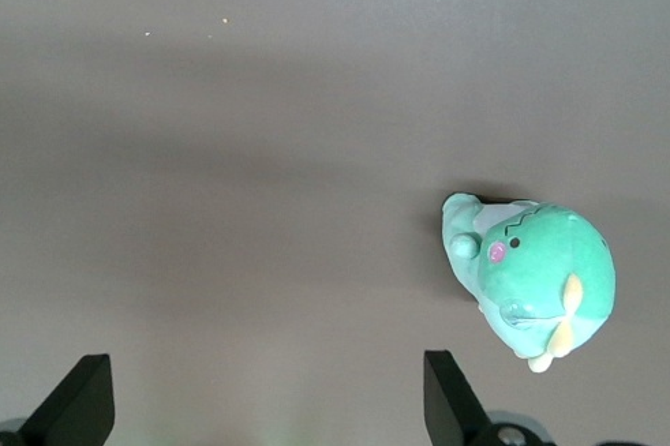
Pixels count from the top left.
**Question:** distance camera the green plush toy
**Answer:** Maybe 39.4 cm.

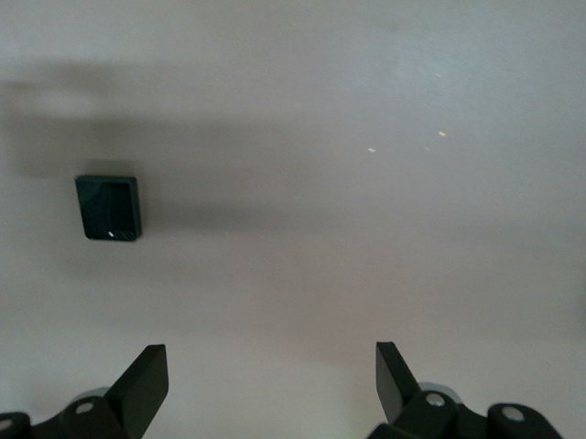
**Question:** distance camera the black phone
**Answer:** Maybe 43.5 cm.

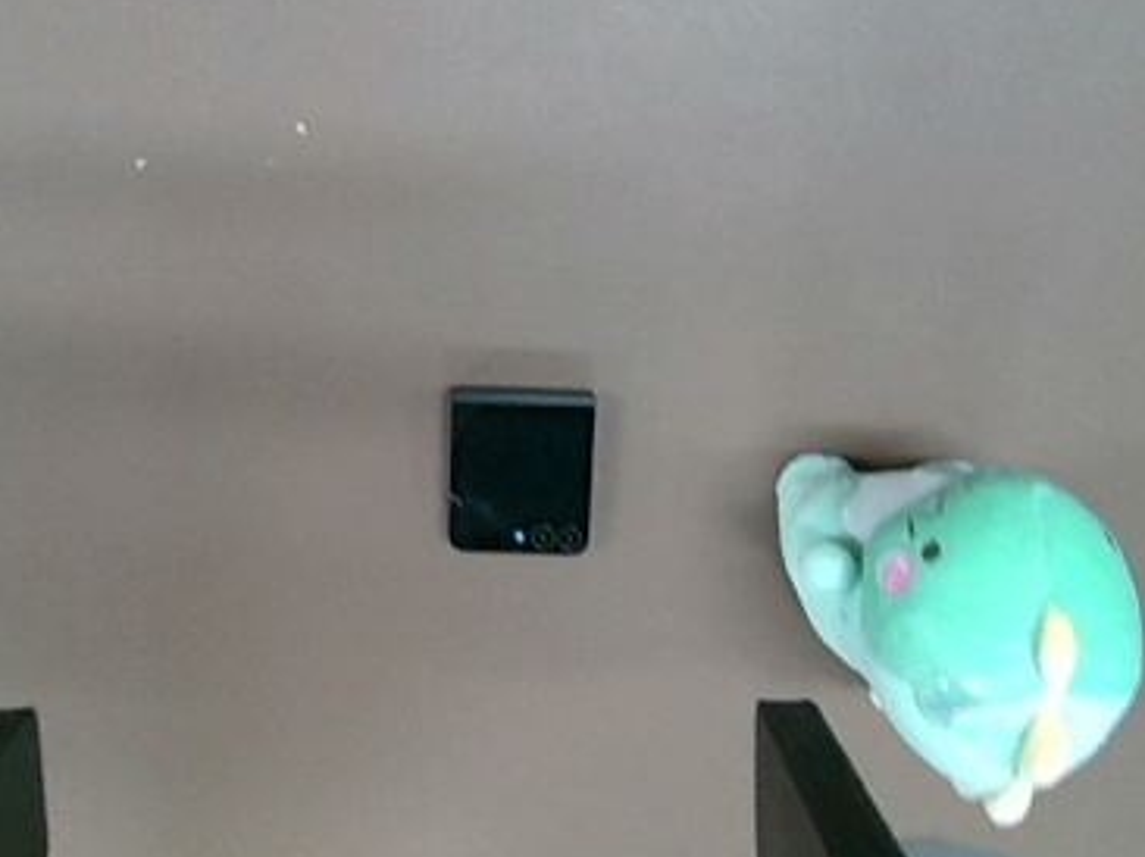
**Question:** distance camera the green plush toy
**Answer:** Maybe 44.5 cm.

